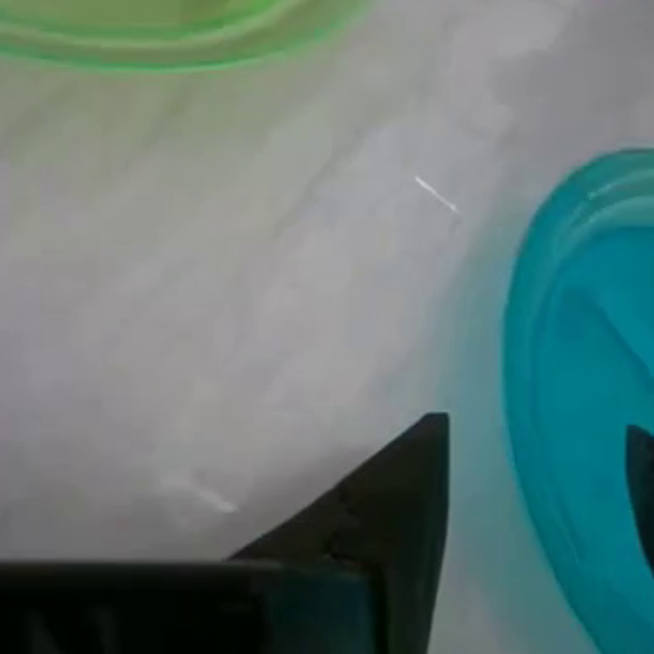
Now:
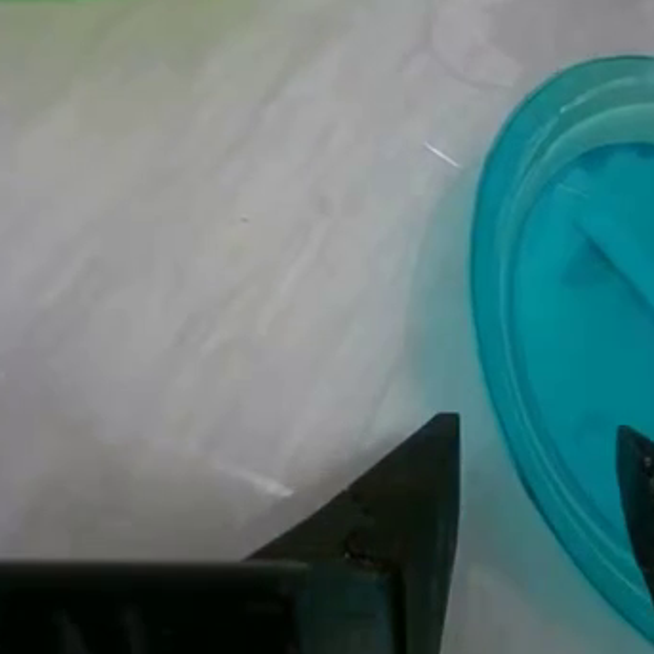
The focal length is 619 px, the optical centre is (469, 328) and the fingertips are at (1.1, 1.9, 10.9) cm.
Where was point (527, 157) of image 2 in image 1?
[558, 236]
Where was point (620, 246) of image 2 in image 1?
[625, 320]
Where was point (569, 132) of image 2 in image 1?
[596, 215]
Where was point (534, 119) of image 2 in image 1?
[569, 202]
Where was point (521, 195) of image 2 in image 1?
[550, 267]
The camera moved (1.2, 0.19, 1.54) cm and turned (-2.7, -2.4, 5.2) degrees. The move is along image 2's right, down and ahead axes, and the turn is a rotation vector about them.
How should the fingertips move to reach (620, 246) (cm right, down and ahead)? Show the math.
In image 1: (625, 320)
Lens distortion: small
Without the rotation = (625, 320) rotated by (2.7, 2.4, -5.2) degrees = (651, 275)
Shift in x = 651 - 620 = 31 px
Pixels from centre = 651 - 469 = 182 px
Depth = (focal length · move right - pixels from centre · move ahead) / shift = (619 · 1.2 - 182 · 1.54) / 31 = (742.8 - 280.28) / 31 = 462.52 / 31 = 14.9 cm
Right of the camera = (x - centre x) · depth / focal length = (620 - 469) · 14.9 / 619 = 3.6 cm
Down from the camera = (y - centre y) · depth / focal length = (246 - 328) · 14.9 / 619 = -2.0 cm
Offset = (right, down, depth) - fingertips = (3.6, -2.0, 14.9) - (1.1, 1.9, 10.9) = (2.5, -3.9, 4.0) cm
Would closing now pinch that exact spot? no
